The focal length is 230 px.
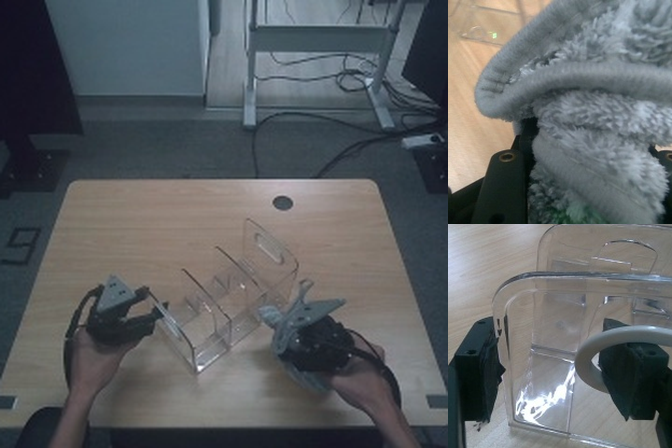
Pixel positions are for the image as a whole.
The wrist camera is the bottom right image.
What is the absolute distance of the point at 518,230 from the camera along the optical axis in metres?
0.369

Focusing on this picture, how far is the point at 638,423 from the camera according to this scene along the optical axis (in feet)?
0.631

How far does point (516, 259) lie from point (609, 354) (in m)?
0.257

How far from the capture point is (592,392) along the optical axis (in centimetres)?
20.4

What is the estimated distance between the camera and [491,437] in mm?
171

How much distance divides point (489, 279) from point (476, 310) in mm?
56

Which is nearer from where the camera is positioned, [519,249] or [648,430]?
[648,430]

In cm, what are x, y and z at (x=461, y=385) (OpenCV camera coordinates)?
(-3.4, 1.7, 7.7)

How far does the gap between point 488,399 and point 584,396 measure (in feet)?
0.429

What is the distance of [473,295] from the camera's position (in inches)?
10.42

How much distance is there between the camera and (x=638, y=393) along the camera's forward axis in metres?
0.083

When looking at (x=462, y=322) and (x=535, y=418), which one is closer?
(x=535, y=418)

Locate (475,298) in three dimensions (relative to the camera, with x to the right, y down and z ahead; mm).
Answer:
(-98, -43, 262)

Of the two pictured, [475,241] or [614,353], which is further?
[475,241]

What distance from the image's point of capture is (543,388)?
20.0cm

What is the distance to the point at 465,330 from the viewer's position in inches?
9.11

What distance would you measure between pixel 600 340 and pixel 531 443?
11.7 centimetres
